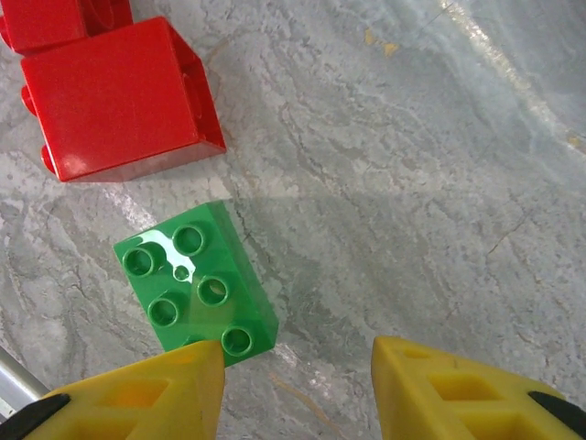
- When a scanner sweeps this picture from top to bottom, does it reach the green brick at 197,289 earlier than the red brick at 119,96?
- no
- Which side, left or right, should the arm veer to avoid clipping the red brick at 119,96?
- right
